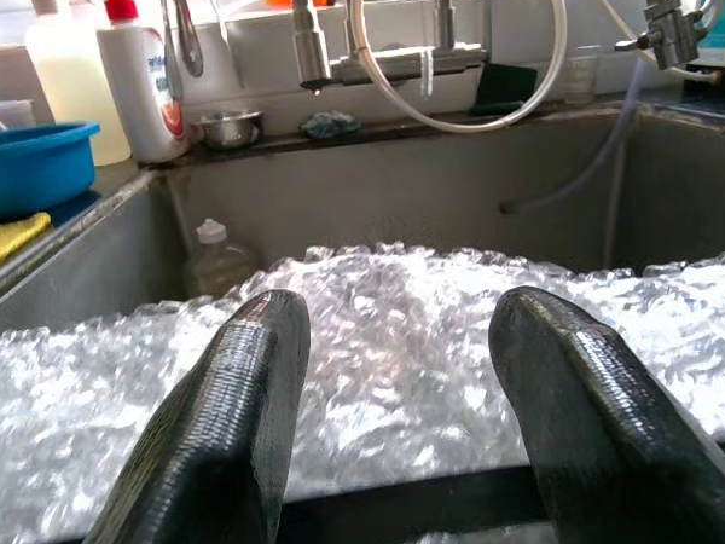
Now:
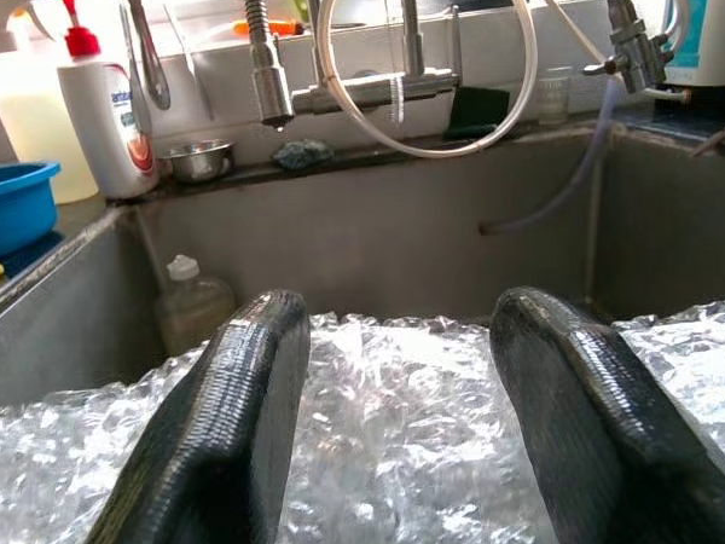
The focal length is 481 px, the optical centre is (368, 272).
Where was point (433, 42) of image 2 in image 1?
[463, 17]
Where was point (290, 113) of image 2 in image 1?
[328, 76]
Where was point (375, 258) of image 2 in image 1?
[397, 230]
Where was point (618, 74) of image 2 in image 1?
[649, 50]
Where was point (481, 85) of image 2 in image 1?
[509, 62]
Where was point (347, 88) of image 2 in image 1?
[378, 60]
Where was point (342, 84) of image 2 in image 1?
[373, 55]
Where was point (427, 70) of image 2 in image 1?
[457, 45]
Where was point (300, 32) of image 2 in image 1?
[331, 3]
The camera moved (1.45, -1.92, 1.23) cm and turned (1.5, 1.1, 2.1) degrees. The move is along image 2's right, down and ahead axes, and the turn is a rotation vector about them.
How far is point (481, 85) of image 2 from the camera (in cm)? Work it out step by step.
In image 1: (509, 62)
Lens distortion: small
With the camera's turn undone = (509, 62) rotated by (-1.5, -1.1, -2.1) degrees = (490, 73)
Disparity in y = 73 - 85 = -12 px
Pixels from centre = 73 - 272 = -199 px
Depth = (focal length · move down - pixels from centre · move ahead) / disparity = (481 · (-1.92) - (-199) · 1.23) / (-12) = (-923.52 - (-244.77)) / (-12) = -678.75 / (-12) = 56.6 cm
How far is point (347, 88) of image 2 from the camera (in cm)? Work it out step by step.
In image 1: (378, 60)
Lens distortion: small
With the camera's turn undone = (378, 60) rotated by (-1.5, -1.1, -2.1) degrees = (361, 75)
Disparity in x = 361 - 347 = 14 px
Pixels from centre = 361 - 368 = -7 px
Depth = (focal length · move right - pixels from centre · move ahead) / disparity = (481 · 1.45 - (-7) · 1.23) / 14 = (697.45 - (-8.61)) / 14 = 706.06 / 14 = 50.4 cm
